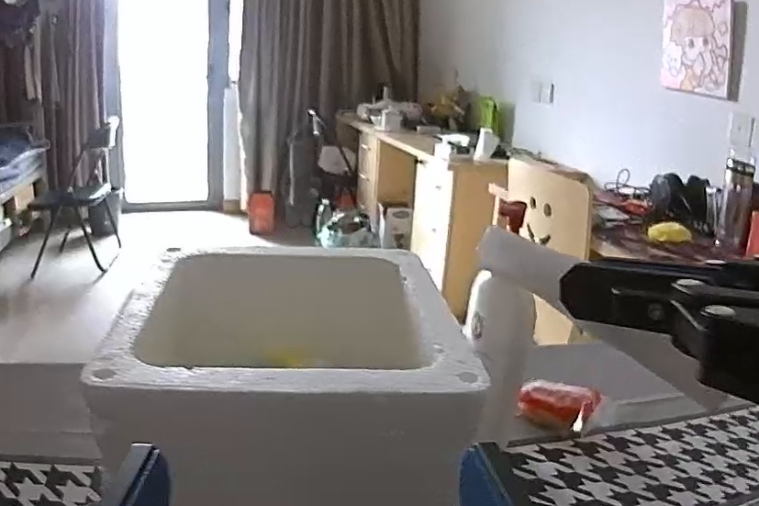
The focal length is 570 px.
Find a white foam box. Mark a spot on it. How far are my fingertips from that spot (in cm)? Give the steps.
Where the fingertips would meet: at (311, 453), depth ≈ 13.1 cm
White foam box: at (310, 393), depth ≈ 21.9 cm
Ahead = object depth − fingertip depth = 21.9 − 13.1 = 8.8 cm
Right of the fingertips ≈ -0.1 cm
Down from the fingertips ≈ -0.1 cm
Total distance = √(ahead² + right² + down²) = √(8.8² + (-0.1)² + (-0.1)²) = 8.8 cm
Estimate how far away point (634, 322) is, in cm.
15.2
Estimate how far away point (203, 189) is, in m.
3.861
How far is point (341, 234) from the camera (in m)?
2.613
